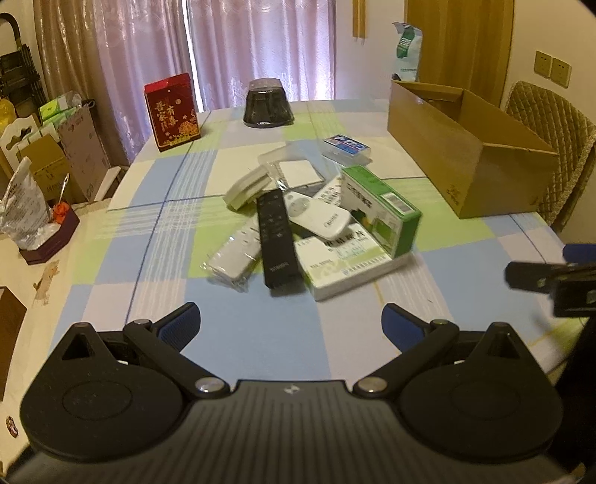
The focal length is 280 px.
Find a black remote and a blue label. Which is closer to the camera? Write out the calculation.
Black remote: at (280, 263), depth ~ 29.1 cm
Blue label: at (348, 145), depth ~ 48.7 cm
Depths: 29.1 < 48.7
Closer: black remote
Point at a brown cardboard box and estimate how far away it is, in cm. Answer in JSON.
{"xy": [485, 162], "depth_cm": 30.3}
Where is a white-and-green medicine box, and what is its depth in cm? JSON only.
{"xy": [381, 210], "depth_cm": 28.1}
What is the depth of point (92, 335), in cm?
7.1
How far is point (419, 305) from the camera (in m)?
0.275
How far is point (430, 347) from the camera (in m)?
0.074
